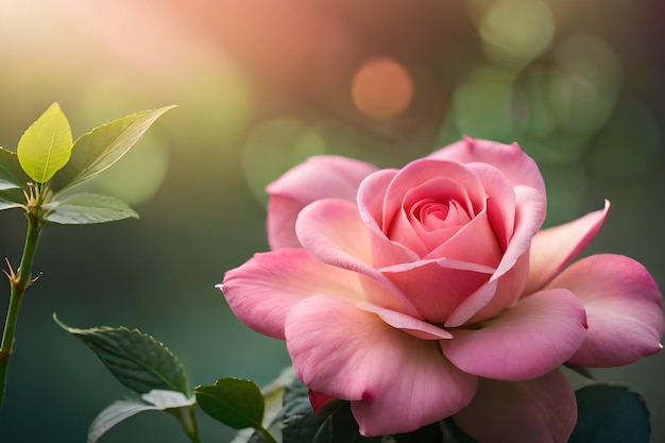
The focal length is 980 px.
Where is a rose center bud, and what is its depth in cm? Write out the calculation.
Location: (440, 215)
Edge pixels: (411, 213), (470, 217)
Apparent span = sqrt((470 - 411)**2 + (217 - 213)**2) = 59 px
True span ~ 1.4 cm
Depth = focal length * true span / apparent span = 980 * 1.4 / 59 = 23.3 cm
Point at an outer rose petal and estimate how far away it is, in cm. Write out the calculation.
Location: (373, 367)
Edge pixels: (288, 322), (458, 409)
Apparent span = sqrt((458 - 288)**2 + (409 - 322)**2) = 191 px
True span ~ 4.2 cm
Depth = focal length * true span / apparent span = 980 * 4.2 / 191 = 21.5 cm
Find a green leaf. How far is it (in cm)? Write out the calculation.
Location: (134, 358)
Edge pixels: (53, 317), (188, 388)
Apparent span = sqrt((188 - 53)**2 + (388 - 317)**2) = 153 px
True span ~ 4.0 cm
Depth = focal length * true span / apparent span = 980 * 4.0 / 153 = 25.6 cm
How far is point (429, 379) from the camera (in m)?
0.215
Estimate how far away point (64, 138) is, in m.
0.230
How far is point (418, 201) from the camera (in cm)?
24.6
